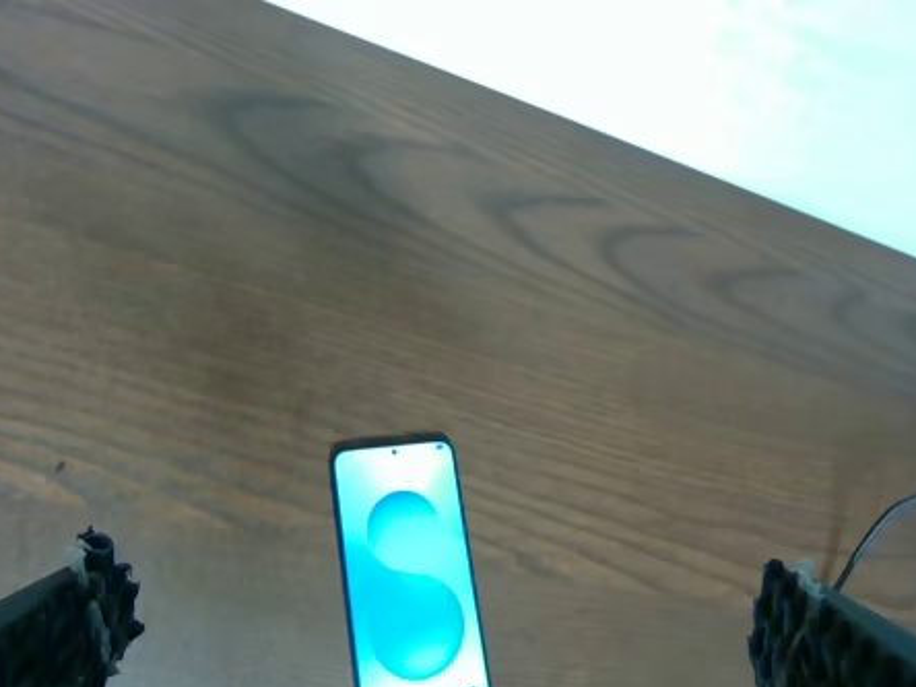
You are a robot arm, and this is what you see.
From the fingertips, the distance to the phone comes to 11 inches.
